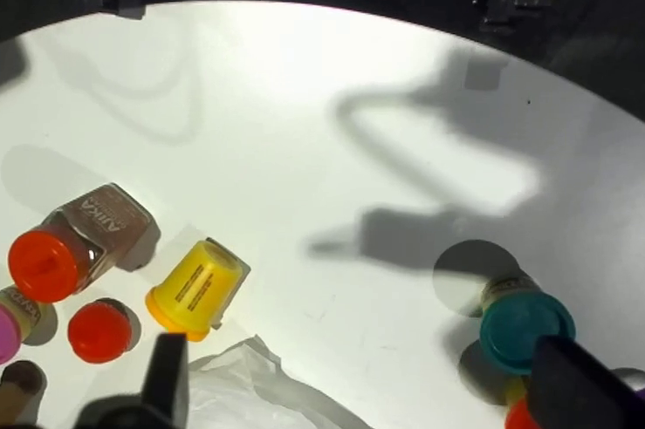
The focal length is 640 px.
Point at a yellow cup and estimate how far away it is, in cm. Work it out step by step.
Position in the image: (186, 300)
Edge pixels: (169, 274), (221, 305)
Span in pixels = √((221 − 169)² + (305 − 274)²) = 61 px
Real span ≈ 4.1 cm
Depth = focal length × real span / span in pixels = 640 × 4.1 / 61 = 43.0 cm
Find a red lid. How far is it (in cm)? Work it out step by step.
Position in the image: (100, 332)
Edge pixels: (77, 355), (121, 311)
Span in pixels = √((121 − 77)² + (355 − 311)²) = 62 px
Real span ≈ 4.4 cm
Depth = focal length × real span / span in pixels = 640 × 4.4 / 62 = 45.4 cm
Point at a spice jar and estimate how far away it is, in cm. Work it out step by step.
Position in the image: (69, 249)
Edge pixels: (53, 210), (101, 274)
Span in pixels = √((101 − 53)² + (274 − 210)²) = 80 px
Real span ≈ 4.7 cm
Depth = focal length × real span / span in pixels = 640 × 4.7 / 80 = 37.6 cm
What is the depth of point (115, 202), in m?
0.429
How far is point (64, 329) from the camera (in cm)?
51.2
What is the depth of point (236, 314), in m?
0.474
